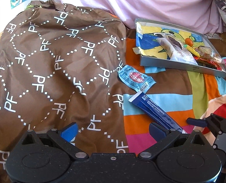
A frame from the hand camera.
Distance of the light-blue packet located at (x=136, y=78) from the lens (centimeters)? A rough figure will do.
27 centimetres
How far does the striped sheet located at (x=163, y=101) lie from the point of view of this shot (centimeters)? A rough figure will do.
24 centimetres
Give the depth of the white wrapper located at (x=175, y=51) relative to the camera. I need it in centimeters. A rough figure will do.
25 centimetres
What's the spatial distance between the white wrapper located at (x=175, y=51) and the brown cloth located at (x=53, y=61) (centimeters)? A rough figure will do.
30 centimetres
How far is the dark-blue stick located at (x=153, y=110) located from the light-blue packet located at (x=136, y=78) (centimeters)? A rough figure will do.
9 centimetres
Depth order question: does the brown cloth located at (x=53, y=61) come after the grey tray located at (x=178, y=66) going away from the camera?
no
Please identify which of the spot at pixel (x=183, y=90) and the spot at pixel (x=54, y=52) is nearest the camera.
the spot at pixel (x=54, y=52)
